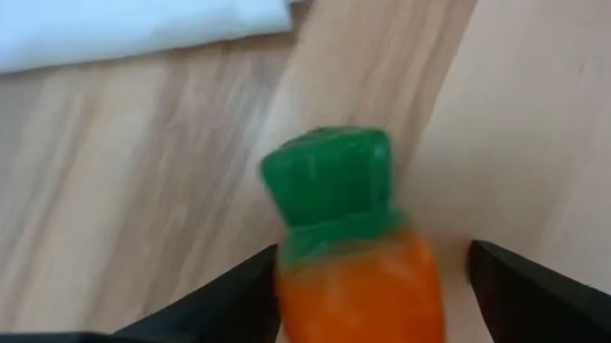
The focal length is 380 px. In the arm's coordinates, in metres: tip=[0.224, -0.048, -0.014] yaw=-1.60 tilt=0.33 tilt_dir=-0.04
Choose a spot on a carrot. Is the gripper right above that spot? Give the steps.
Carrot: pixel (357, 288)
Where the gripper would land: (377, 259)
Error right in the image ≈ -0.007 m
Error up in the image ≈ -0.001 m
Image right, in the arm's axes = (cos(yaw), sin(yaw)) = (cos(-1.60), sin(-1.60)) = (-0.029, -1.000)
Image up, in the arm's axes = (-sin(yaw), cos(yaw)) = (1.000, -0.029)
Move = error right * image right + error up * image up = -0.007 * (-0.029, -1.000) + (-0.001) * (1.000, -0.029) = (-0.001, 0.007) m
New position = tip + move = (0.224, -0.048) + (-0.001, 0.007) = (0.223, -0.041) m
Distance to move = sqrt((-0.001)^2 + 0.007^2) = 0.007 m
Lined up (within 0.02 m)? 0.007 < 0.02, so yes
